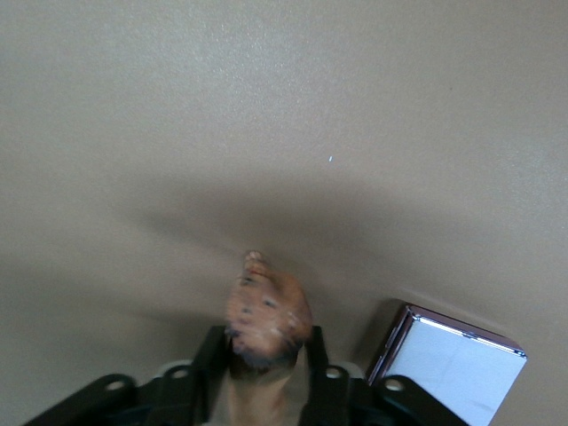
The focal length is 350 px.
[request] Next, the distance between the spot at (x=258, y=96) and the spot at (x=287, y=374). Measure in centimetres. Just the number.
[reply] 12.7
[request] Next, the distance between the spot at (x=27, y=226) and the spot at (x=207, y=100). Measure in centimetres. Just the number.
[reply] 11.6
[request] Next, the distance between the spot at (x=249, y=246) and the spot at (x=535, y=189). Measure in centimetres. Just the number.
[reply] 15.6
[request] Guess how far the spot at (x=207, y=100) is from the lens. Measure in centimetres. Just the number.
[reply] 16.8
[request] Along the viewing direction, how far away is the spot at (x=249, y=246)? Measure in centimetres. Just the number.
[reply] 18.5
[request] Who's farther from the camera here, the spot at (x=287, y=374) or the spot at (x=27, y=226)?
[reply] spot at (x=27, y=226)
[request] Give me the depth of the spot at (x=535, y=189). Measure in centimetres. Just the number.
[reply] 18.3
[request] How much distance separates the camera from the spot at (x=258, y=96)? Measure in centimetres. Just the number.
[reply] 16.8
